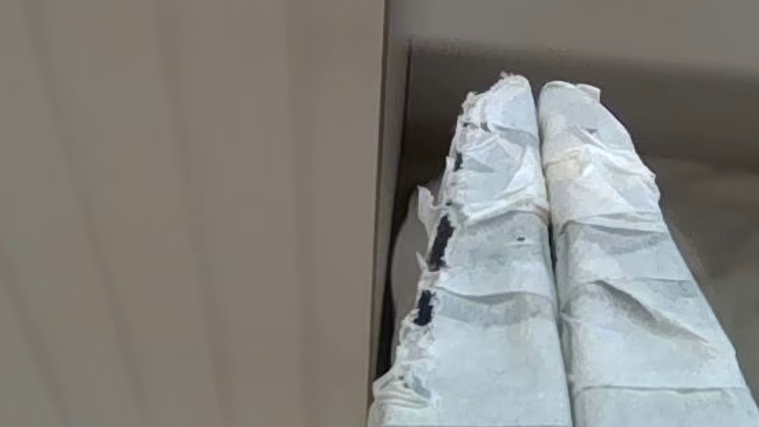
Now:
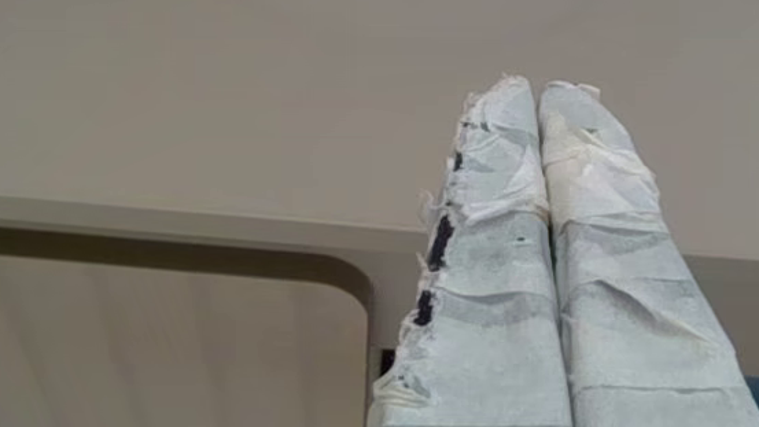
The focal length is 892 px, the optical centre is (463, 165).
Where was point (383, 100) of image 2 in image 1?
out of view
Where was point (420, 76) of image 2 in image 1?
out of view
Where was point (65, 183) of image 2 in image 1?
out of view
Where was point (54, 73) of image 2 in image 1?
out of view
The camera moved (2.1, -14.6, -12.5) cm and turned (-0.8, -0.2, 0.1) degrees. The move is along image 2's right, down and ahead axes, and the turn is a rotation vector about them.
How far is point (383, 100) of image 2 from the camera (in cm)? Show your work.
Match in image 1: out of view, so can't triangulate
Depth: about 40.6 cm
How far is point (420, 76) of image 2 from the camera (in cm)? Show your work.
Match in image 1: out of view, so can't triangulate
Depth: about 42.3 cm
